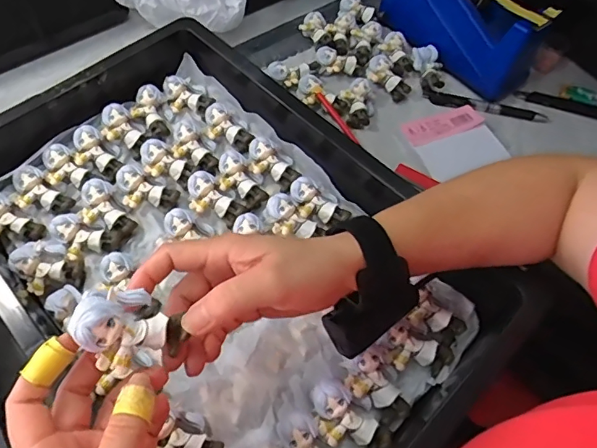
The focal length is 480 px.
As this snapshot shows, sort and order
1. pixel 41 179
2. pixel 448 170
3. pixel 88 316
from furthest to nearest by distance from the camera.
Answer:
pixel 448 170, pixel 41 179, pixel 88 316

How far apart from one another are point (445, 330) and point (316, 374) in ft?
0.364

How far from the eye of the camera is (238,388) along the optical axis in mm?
377

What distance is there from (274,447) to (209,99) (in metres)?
0.338

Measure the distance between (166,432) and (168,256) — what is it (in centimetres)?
13.8

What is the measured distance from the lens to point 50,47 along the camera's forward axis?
576 millimetres

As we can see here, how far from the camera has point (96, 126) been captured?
0.479 metres

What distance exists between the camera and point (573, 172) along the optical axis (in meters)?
0.333

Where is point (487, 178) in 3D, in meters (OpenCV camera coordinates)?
(0.131, -0.032, 0.342)

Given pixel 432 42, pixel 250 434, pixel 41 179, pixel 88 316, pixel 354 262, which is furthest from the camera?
pixel 432 42

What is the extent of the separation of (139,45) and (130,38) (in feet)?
0.368

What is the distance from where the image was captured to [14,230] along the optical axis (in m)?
0.420

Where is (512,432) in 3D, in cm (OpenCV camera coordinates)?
(11.4, 11.2, 27.3)

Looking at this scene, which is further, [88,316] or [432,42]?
[432,42]

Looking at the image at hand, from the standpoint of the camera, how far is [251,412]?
374mm

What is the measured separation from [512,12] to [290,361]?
1.304 ft

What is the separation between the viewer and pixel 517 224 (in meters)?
0.331

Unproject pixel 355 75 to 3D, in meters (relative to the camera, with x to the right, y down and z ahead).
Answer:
(0.067, -0.179, 0.574)

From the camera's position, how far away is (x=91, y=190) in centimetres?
42.9

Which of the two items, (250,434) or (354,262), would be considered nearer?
(354,262)

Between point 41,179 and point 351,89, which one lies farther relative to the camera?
point 351,89

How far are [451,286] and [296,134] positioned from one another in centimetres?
21.0

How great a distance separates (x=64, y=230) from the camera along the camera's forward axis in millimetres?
411
